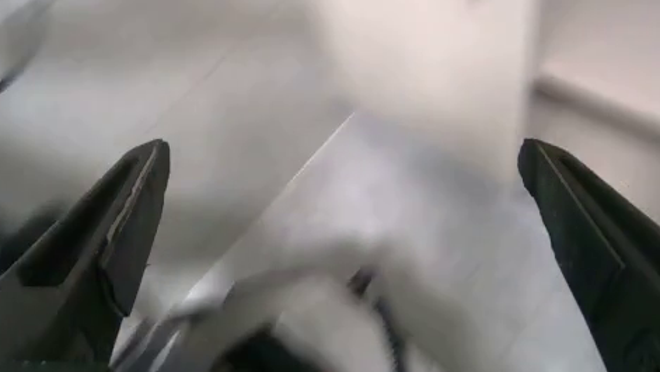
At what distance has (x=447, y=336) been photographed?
0.828 meters

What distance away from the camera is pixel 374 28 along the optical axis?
27.25 inches

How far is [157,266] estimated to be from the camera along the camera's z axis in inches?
36.42

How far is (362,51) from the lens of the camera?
0.778 metres

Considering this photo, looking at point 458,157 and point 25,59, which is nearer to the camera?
point 25,59

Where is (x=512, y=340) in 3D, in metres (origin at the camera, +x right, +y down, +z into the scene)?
(0.305, 0.259, 0.795)

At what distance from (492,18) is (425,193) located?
0.503m

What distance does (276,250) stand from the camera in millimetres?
1006

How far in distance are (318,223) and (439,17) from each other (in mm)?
551

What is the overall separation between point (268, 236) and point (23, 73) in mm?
582

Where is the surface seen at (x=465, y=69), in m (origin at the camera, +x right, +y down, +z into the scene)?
(0.182, -0.157, 0.614)

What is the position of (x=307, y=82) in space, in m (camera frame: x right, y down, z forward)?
(-0.048, -0.216, 0.943)

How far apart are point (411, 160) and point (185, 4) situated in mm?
560

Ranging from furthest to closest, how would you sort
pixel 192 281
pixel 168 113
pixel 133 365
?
pixel 192 281 → pixel 168 113 → pixel 133 365

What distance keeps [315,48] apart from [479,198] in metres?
0.441

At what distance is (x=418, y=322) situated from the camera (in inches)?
33.57

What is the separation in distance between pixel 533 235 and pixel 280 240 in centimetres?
50.6

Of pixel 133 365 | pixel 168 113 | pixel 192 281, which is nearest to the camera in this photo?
pixel 133 365

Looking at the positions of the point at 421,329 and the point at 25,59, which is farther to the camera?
the point at 421,329

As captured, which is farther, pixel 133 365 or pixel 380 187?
pixel 380 187

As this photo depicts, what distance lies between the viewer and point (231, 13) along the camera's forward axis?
730 mm

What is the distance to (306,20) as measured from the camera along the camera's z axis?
0.833 metres

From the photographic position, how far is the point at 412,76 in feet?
2.404
